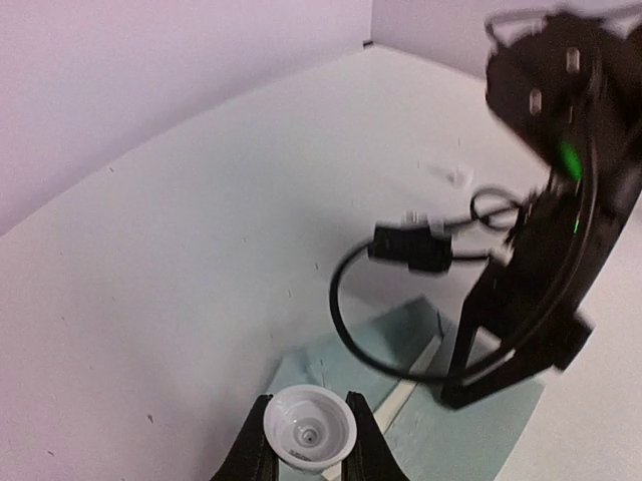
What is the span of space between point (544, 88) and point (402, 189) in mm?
256

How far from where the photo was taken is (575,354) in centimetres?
12.3

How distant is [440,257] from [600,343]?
19.6cm

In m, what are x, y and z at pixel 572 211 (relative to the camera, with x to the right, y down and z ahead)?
(0.134, -0.012, 0.140)

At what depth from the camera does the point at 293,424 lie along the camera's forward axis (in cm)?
7.3

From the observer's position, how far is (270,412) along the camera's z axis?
0.072 metres

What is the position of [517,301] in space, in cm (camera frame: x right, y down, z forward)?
(10.9, 3.5, 15.7)

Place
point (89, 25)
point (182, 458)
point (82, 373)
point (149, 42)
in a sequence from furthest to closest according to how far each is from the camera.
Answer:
point (149, 42)
point (89, 25)
point (82, 373)
point (182, 458)

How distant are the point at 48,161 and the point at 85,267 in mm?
196

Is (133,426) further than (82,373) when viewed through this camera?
No

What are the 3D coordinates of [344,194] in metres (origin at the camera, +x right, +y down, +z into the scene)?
(0.034, -0.041, 0.353)

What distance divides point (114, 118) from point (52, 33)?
6.24 inches

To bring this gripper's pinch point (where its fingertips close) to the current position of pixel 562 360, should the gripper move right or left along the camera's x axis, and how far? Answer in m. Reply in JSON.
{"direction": "right", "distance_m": 0.123}

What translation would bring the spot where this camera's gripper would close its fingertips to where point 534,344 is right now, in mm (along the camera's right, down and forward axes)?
(113, 3, 49)

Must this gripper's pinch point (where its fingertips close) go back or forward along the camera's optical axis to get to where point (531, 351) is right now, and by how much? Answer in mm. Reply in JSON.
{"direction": "forward", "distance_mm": 52}

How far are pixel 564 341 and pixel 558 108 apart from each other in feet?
0.349

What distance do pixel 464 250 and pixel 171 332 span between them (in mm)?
269

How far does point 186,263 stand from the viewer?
30.0 cm

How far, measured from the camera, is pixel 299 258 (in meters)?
0.300

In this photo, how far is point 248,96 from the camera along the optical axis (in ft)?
1.717

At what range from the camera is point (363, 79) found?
55.7cm

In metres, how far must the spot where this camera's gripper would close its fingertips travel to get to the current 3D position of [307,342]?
0.156

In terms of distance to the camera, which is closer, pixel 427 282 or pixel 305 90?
pixel 427 282

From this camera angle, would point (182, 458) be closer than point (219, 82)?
Yes

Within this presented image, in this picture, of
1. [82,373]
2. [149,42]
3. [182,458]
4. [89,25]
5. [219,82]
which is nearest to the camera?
[182,458]

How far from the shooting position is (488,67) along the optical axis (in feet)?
0.423

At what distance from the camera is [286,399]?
7.4 centimetres
